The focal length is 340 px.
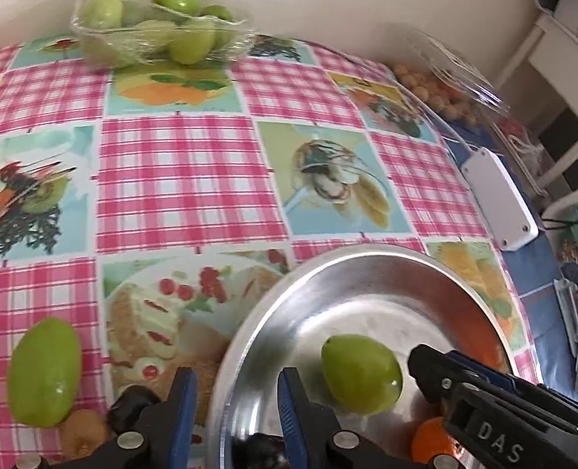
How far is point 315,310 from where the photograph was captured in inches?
7.74

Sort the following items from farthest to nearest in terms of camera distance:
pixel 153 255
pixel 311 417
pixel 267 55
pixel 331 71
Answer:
pixel 331 71 > pixel 267 55 > pixel 153 255 > pixel 311 417

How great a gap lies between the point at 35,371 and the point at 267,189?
191mm

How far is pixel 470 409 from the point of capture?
9.0 centimetres

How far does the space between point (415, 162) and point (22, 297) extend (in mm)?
364

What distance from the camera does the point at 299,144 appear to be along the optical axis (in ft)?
0.938

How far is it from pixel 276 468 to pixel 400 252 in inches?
5.87

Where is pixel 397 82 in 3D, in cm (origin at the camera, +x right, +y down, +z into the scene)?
(17.0, -23.5, 46.0)

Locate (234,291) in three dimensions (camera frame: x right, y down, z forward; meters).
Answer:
(-0.032, 0.033, 0.195)

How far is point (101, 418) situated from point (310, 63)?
425 mm

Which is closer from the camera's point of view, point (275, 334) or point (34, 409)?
point (34, 409)

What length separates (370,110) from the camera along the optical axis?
363mm

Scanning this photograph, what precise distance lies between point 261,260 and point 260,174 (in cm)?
7.4

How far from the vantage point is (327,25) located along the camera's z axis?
420 millimetres

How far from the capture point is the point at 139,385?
147 mm

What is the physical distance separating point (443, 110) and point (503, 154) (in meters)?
0.158

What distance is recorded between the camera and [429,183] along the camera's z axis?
33.2 centimetres

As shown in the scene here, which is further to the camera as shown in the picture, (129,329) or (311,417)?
(129,329)

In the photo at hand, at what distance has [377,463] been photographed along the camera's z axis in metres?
0.064

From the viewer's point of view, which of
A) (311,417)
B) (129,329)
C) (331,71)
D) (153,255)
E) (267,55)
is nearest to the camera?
(311,417)

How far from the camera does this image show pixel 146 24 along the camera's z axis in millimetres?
261

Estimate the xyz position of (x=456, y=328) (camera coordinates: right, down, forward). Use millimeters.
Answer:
(131, 65, 229)
